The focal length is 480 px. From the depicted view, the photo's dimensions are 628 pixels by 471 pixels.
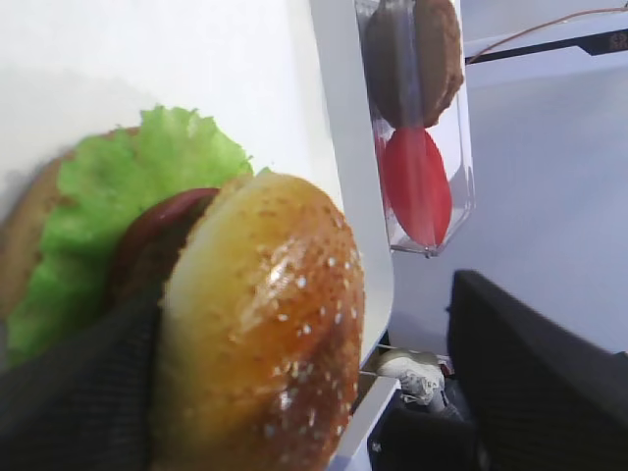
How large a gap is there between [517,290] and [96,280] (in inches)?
67.37

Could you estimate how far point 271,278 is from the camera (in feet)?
0.33

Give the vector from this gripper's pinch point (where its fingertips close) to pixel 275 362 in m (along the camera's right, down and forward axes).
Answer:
(-0.009, 0.002, -0.023)

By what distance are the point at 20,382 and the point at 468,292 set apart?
8.5cm

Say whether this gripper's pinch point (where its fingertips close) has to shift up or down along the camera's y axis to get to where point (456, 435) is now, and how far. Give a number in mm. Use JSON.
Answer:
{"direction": "down", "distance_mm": 159}

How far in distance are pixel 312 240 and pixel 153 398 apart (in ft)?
0.15

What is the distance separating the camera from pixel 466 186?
0.42 m

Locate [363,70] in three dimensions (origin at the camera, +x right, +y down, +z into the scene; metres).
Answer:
(0.027, -0.080, 0.271)

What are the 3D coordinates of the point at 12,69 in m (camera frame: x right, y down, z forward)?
(-0.080, -0.038, 0.128)

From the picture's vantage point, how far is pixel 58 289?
0.384ft

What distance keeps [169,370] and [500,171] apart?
160.5 cm

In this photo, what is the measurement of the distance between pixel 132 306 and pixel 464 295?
7.2cm

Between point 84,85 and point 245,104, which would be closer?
point 84,85

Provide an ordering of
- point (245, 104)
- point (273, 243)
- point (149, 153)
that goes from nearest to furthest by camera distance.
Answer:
point (273, 243) → point (149, 153) → point (245, 104)

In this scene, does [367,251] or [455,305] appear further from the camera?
[367,251]

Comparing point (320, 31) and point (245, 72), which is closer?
point (245, 72)

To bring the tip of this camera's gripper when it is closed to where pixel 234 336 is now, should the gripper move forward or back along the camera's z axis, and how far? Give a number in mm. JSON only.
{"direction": "back", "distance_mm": 27}

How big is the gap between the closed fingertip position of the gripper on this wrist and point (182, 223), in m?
0.05

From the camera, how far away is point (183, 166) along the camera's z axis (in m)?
0.15

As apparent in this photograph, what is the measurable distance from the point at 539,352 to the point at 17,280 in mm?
118

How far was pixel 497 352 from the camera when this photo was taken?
94mm

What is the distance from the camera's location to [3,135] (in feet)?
0.41

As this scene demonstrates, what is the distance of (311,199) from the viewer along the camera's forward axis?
117 millimetres

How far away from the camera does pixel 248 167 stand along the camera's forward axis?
182mm

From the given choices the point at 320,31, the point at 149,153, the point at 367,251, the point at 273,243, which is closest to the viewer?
the point at 273,243

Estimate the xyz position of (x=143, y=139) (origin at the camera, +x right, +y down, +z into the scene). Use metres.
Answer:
(-0.049, -0.021, 0.139)

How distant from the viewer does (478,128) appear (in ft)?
5.11
